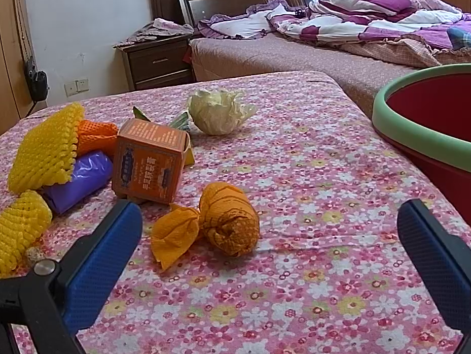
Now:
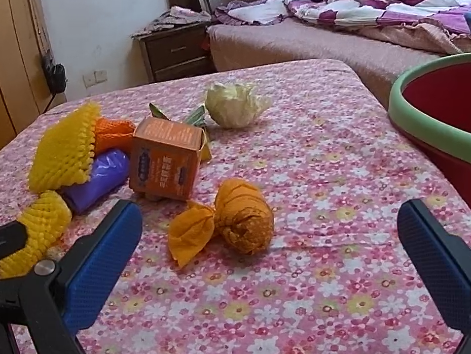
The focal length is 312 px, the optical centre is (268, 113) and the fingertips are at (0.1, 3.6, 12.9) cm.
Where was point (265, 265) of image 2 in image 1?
[252, 267]
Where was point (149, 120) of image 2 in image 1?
[133, 122]
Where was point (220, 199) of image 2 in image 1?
[205, 201]
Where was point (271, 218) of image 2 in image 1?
[257, 220]
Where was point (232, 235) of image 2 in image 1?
[218, 236]
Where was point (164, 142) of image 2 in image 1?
[148, 143]
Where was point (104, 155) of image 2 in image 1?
[86, 157]
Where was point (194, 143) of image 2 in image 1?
[179, 145]
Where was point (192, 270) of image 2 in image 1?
[175, 273]
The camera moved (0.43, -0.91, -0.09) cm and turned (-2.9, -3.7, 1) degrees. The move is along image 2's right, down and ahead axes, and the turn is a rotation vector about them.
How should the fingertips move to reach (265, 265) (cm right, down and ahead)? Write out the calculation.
In image 1: (252, 267)
Lens distortion: noticeable, but triangulation still works here
Corrected for the turn = (252, 267) rotated by (2.9, 3.7, -1) degrees = (275, 248)
Parallax in y = 248 - 265 = -17 px
Pixels from centre = 248 - 113 = 135 px
Depth = (focal length · move down - pixels from centre · move ahead) / parallax = (312 · (-0.91) - 135 · (-0.09)) / (-17) = (-283.92 - (-12.15)) / (-17) = -271.77 / (-17) = 16.0 cm
Right of the camera ≈ -0.1 cm
Down from the camera ≈ 8.5 cm
From the fingertips = (right, down, depth) - fingertips = (-0.1, 8.5, 16.0) - (0.1, 3.6, 12.9) = (-0.2, 4.9, 3.1) cm
If I closed now, would that point be between the fingertips? no
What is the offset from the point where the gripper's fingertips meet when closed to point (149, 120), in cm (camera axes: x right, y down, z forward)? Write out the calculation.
In image 1: (133, 122)
Lens distortion: small
Corrected for the turn = (133, 122) rotated by (2.9, 3.7, -1) degrees = (156, 108)
Parallax in y = 108 - 120 = -12 px
Pixels from centre = 108 - 113 = -5 px
Depth = (focal length · move down - pixels from centre · move ahead) / parallax = (312 · (-0.91) - (-5) · (-0.09)) / (-12) = (-283.92 - 0.45) / (-12) = -284.37 / (-12) = 23.7 cm
Right of the camera ≈ -9.5 cm
Down from the camera ≈ 0.6 cm
From the fingertips = (right, down, depth) - fingertips = (-9.5, 0.6, 23.7) - (0.1, 3.6, 12.9) = (-9.6, -3.0, 10.8) cm
If I closed now, would that point be between the fingertips? no
